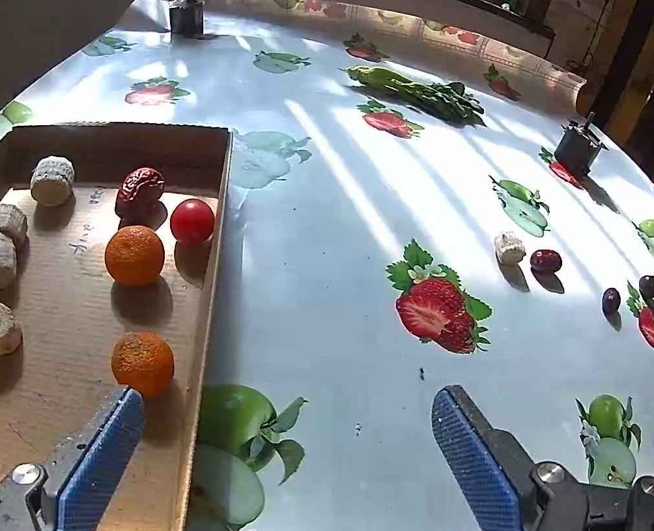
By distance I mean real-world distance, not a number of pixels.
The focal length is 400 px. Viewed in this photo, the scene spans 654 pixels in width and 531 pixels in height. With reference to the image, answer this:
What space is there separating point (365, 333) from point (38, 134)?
0.31 m

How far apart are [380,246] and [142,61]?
430mm

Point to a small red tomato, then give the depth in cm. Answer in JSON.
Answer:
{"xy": [192, 220], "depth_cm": 23.7}

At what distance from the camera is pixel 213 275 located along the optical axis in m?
0.20

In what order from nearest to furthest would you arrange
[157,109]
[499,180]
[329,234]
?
[329,234] < [157,109] < [499,180]

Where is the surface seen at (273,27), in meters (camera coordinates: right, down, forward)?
(-0.085, -0.419, 0.610)

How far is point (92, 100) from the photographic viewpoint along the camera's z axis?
37.0 centimetres

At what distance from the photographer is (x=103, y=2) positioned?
0.99 metres

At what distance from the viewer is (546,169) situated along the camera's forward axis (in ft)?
1.53

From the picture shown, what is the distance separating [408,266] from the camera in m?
0.28

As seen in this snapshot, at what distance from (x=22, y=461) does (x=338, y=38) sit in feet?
2.35

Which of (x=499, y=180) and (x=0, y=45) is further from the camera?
(x=0, y=45)

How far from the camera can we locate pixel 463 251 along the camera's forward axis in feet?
1.02

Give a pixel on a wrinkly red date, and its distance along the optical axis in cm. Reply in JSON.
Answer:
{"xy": [139, 187], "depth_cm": 24.6}

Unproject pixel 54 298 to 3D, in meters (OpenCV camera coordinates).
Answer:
(-0.163, 0.019, 0.200)

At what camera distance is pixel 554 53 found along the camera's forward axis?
1.23 metres

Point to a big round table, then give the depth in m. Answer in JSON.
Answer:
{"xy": [322, 243], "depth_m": 0.283}

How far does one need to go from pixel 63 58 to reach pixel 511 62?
56.92 inches

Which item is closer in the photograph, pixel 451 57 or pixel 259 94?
pixel 259 94

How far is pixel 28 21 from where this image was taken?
95.0cm

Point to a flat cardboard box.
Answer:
[218,255]
